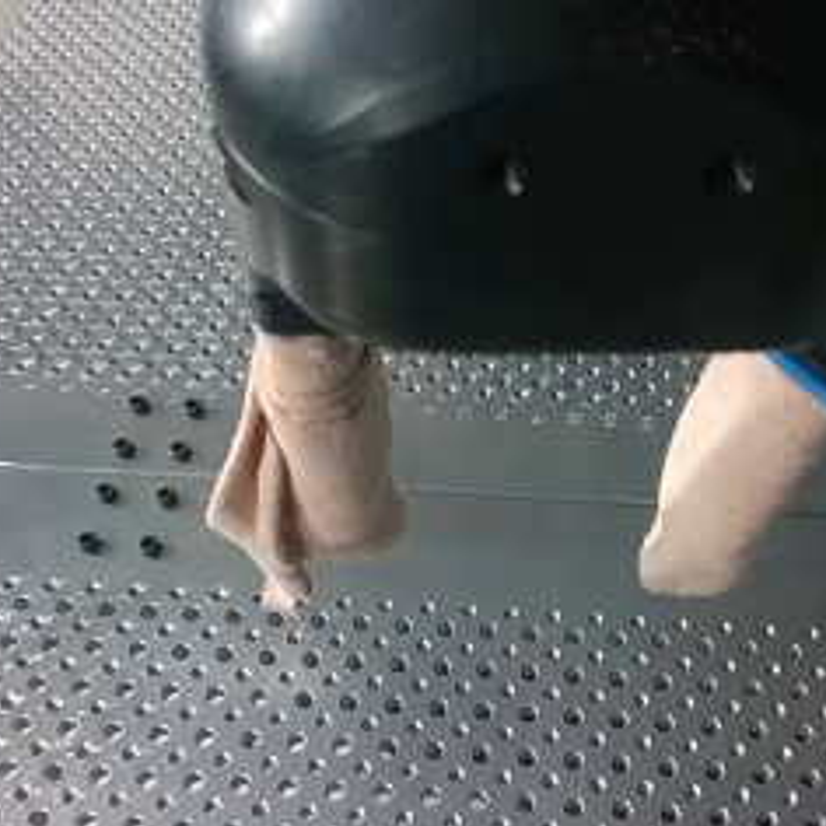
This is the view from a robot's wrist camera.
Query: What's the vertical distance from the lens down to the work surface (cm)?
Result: 43.8 centimetres
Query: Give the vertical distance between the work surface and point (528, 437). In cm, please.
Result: 0.0 centimetres
